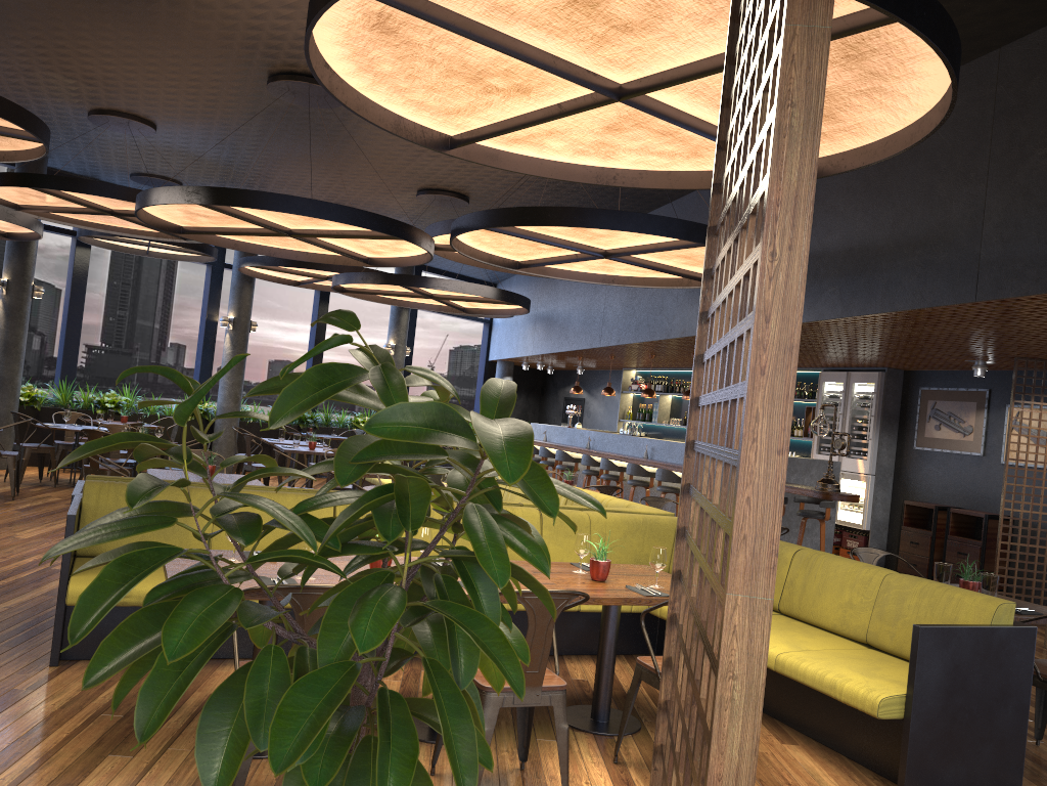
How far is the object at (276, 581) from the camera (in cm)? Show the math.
Endpoints: (262, 581), (298, 583)
Actual size: about 15.3 cm
Size in the image = sqrt((298 - 262)^2 + (583 - 581)^2) = 36 px
Focal length: about 910 px
Distance = focal length * actual size / size in the image = 910 * 15.3 / 36 = 386.8 cm
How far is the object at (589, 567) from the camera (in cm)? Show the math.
Endpoints: (569, 565), (610, 568)
Actual size: about 22.7 cm
Size in the image = sqrt((610 - 569)^2 + (568 - 565)^2) = 41 px
Distance = focal length * actual size / size in the image = 910 * 22.7 / 41 = 503.8 cm
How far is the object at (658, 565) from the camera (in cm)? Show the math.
Endpoints: (660, 547), (655, 588)
Actual size: about 21.6 cm
Size in the image = sqrt((660 - 655)^2 + (588 - 547)^2) = 41 px
Distance = focal length * actual size / size in the image = 910 * 21.6 / 41 = 479.4 cm
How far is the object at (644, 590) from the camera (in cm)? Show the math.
Endpoints: (627, 589), (668, 593)
Actual size: about 20.7 cm
Size in the image = sqrt((668 - 627)^2 + (593 - 589)^2) = 41 px
Distance = focal length * actual size / size in the image = 910 * 20.7 / 41 = 459.4 cm
